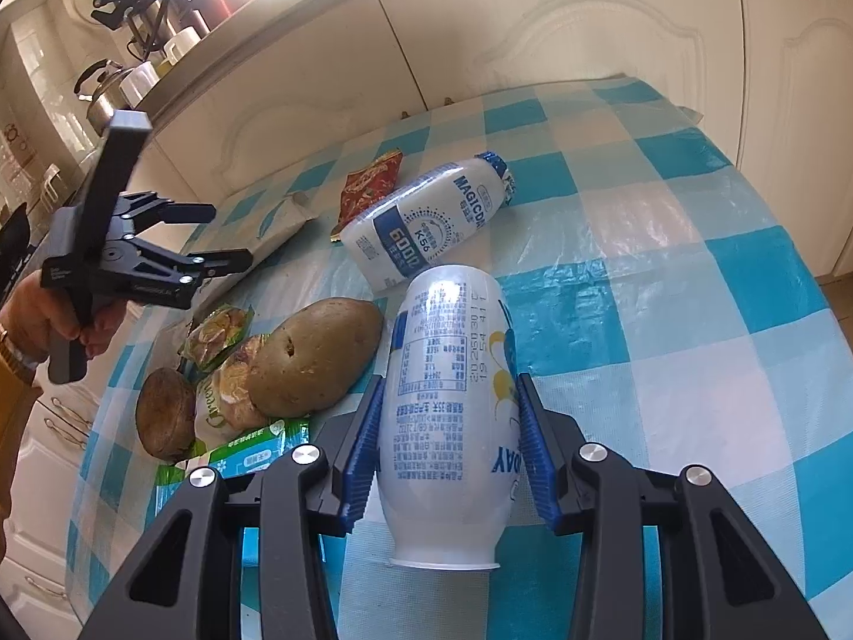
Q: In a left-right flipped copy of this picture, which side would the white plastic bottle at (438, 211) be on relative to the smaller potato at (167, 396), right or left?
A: left
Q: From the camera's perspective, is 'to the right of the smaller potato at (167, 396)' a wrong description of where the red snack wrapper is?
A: no
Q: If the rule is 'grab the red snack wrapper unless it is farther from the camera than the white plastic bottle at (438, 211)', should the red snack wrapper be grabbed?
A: no
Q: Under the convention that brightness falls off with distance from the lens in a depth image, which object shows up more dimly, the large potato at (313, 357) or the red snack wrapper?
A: the red snack wrapper
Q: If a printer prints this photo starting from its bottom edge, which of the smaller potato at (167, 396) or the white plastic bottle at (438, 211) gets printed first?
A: the smaller potato
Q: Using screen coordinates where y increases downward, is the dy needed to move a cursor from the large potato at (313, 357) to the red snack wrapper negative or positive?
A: negative
